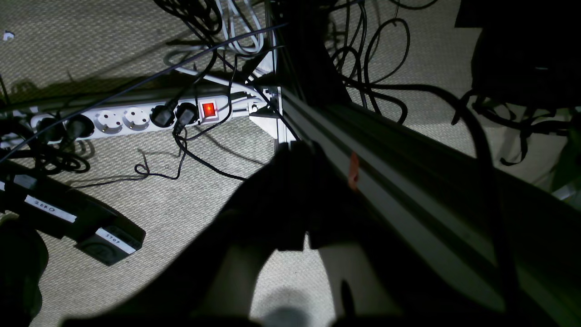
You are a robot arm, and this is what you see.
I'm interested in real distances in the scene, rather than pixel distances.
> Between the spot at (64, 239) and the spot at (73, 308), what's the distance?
0.263 meters
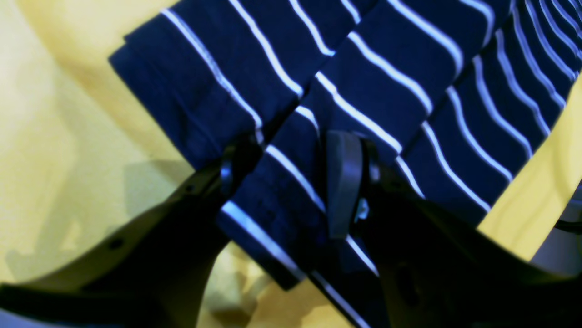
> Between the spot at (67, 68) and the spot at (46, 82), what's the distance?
0.009 meters
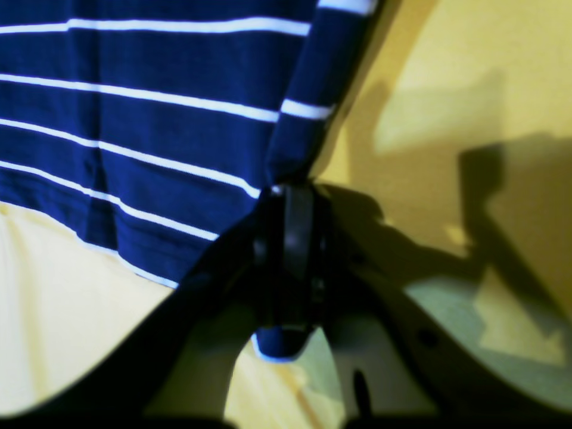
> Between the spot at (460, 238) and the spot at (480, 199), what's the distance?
0.013 meters
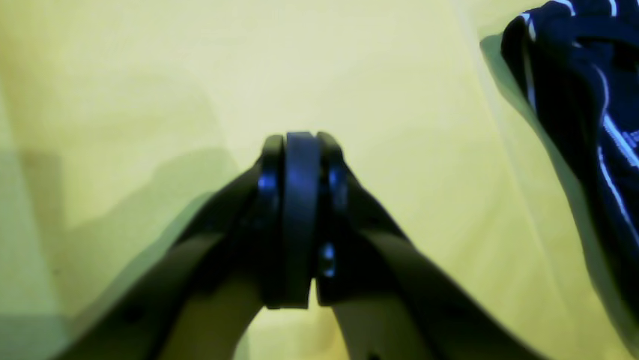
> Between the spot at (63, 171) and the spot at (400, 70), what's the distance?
0.150 meters
